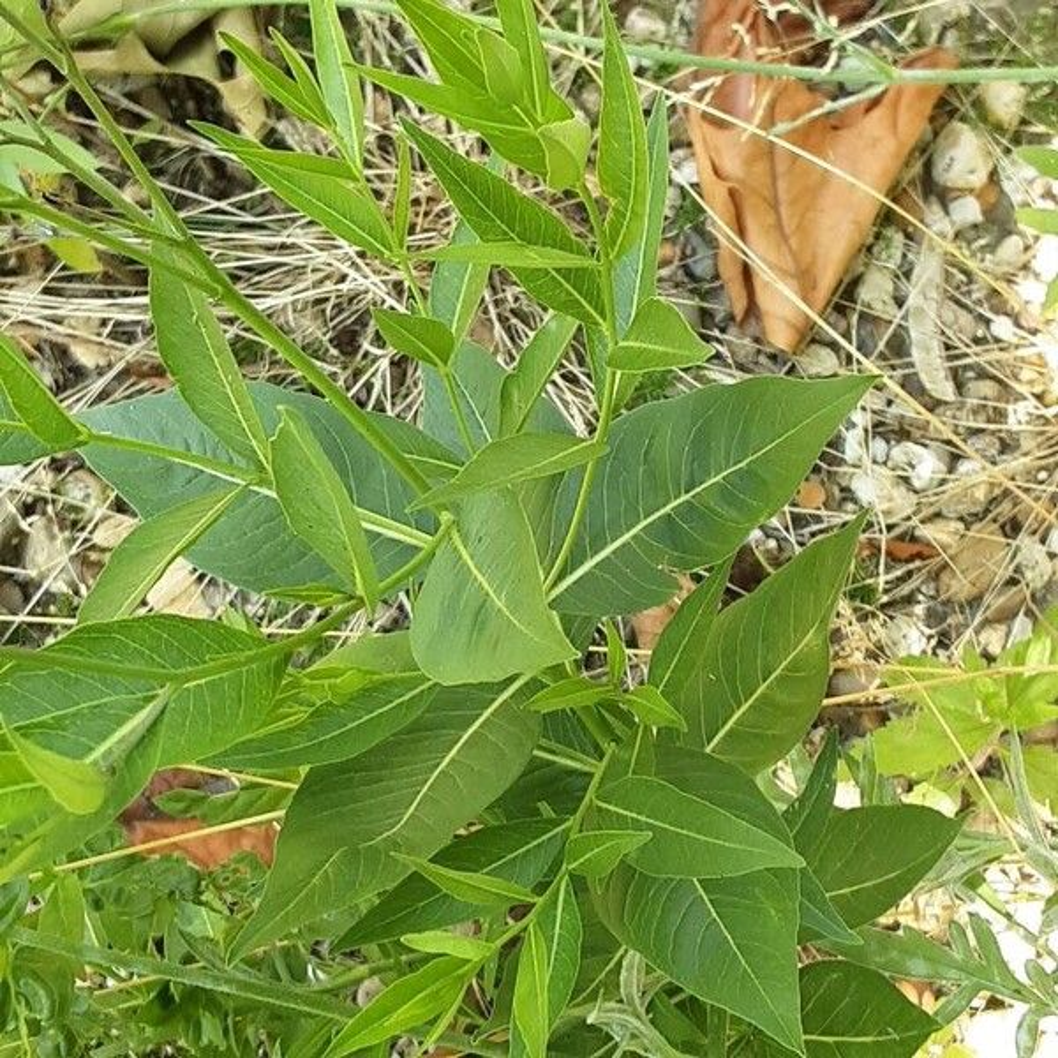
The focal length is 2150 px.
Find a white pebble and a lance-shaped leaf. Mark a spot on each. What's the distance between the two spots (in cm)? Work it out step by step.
White pebble: pixel (961, 157), depth ≈ 70.1 cm
Lance-shaped leaf: pixel (258, 514), depth ≈ 49.4 cm
Difference in the image plane ≈ 23.5 cm
Depth difference = 70.1 − 49.4 = 20.7 cm
Distance = √(difference in the image plane² + depth difference²) = √(23.5² + 20.7²) = 31.3 cm
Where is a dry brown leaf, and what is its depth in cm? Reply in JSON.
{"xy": [171, 827], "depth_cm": 67.1}
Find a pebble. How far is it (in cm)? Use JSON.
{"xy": [48, 554], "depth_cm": 72.6}
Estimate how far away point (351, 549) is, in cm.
42.9
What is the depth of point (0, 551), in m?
0.729
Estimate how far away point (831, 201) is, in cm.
69.6
